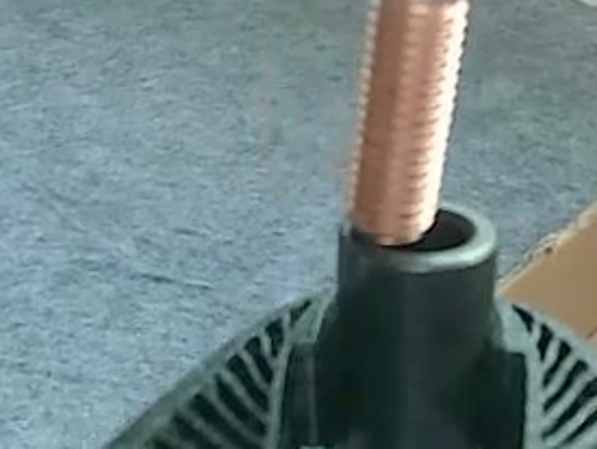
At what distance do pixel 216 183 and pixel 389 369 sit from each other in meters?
0.292

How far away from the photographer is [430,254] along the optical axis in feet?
0.355

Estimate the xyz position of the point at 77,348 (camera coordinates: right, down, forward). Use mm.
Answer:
(-68, 38, 329)

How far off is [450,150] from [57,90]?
186 millimetres

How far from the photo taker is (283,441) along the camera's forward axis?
0.104 meters

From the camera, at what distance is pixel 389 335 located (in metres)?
0.111

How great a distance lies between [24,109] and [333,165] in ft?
0.477

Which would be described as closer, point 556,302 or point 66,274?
point 556,302

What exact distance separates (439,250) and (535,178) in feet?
0.947

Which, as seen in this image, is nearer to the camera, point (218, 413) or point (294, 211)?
point (218, 413)

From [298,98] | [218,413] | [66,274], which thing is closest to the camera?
[218,413]

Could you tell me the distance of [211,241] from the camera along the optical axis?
36.9 cm

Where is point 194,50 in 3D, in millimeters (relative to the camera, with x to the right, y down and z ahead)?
(-52, -87, 499)

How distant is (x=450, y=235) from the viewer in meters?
0.117

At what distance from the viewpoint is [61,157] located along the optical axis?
423mm

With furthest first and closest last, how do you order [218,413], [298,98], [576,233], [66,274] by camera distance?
1. [298,98]
2. [66,274]
3. [576,233]
4. [218,413]

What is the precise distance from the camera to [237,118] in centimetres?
44.3

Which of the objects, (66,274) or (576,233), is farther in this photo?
(66,274)

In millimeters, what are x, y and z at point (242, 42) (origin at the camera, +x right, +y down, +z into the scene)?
(-29, -93, 504)

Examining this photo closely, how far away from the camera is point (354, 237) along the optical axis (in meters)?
0.112

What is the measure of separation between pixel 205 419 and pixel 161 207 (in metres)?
0.290

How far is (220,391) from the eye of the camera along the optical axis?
10.9 cm
